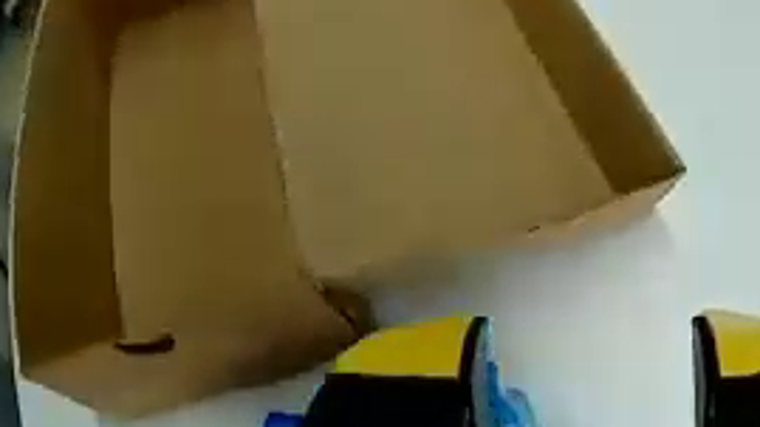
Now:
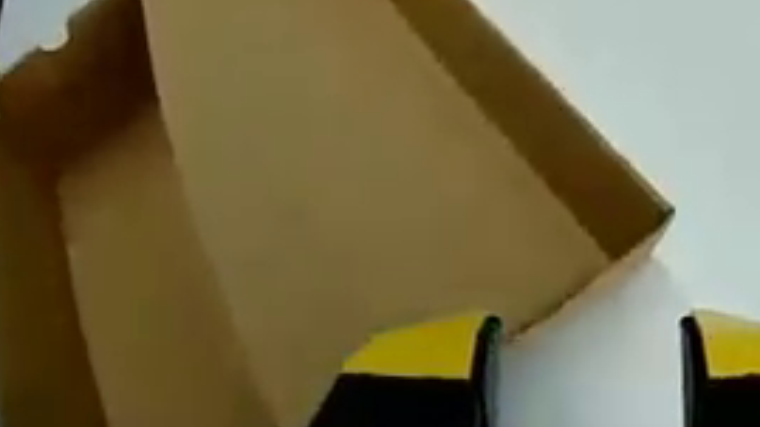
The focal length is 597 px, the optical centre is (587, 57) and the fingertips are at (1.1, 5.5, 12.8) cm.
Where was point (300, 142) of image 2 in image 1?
[373, 38]
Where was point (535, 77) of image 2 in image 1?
[587, 31]
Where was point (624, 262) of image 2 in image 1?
[627, 199]
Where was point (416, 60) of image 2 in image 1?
out of view
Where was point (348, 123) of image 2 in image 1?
[416, 32]
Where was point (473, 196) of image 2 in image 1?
[509, 122]
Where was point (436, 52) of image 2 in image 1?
out of view
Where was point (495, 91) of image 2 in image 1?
[548, 36]
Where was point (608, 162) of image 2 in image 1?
[636, 116]
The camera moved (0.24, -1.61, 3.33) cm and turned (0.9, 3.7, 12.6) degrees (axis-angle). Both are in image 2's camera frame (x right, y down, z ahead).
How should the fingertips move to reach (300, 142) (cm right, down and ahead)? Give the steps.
Same point in image 1: (373, 38)
Lens distortion: too large to triangulate
Estimated depth ≈ 23.3 cm
Right of the camera ≈ -12.3 cm
Down from the camera ≈ 3.7 cm
Offset = (right, down, depth) − fingertips = (-12.3, 3.7, 23.3) − (1.1, 5.5, 12.8) = (-13.4, -1.8, 10.5) cm
Between the fingers? no
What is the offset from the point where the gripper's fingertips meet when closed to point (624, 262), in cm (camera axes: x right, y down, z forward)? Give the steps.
Same point in image 1: (627, 199)
Lens distortion: too large to triangulate
Estimated depth ≈ 20.9 cm
Right of the camera ≈ 1.4 cm
Down from the camera ≈ 7.5 cm
Offset = (right, down, depth) − fingertips = (1.4, 7.5, 20.9) − (1.1, 5.5, 12.8) = (0.3, 2.0, 8.1) cm
Between the fingers? no
